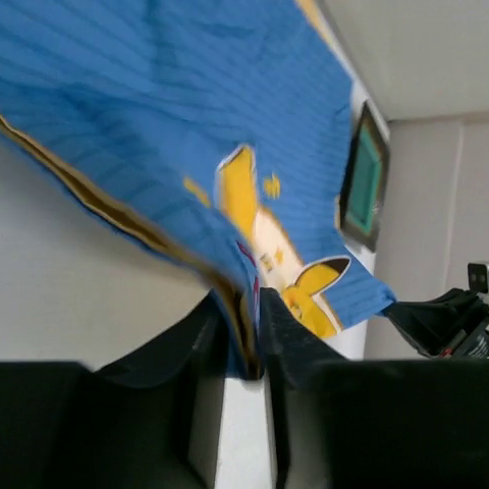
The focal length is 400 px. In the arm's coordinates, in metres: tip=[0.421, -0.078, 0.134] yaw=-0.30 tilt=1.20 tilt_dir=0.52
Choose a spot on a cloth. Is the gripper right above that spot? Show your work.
Cloth: at (188, 119)
Spot straight below the gripper: (49, 266)
Error right in the image ≈ 0.108 m
Error up in the image ≈ 0.090 m
Image right, in the arm's axes = (cos(yaw), sin(yaw)) = (cos(-0.30), sin(-0.30)) = (0.955, -0.296)
Image up, in the arm's axes = (-sin(yaw), cos(yaw)) = (0.296, 0.955)
Move = error right × image right + error up × image up = 0.108 × (0.955, -0.296) + 0.090 × (0.296, 0.955) = (0.130, 0.054) m
Goal = tip + move = (0.421, -0.078) + (0.130, 0.054) = (0.551, -0.024) m
Length of the move = √(0.130² + 0.054²) = 0.141 m
Lined up (within 0.02 m)? 0.141 ≥ 0.02, so no
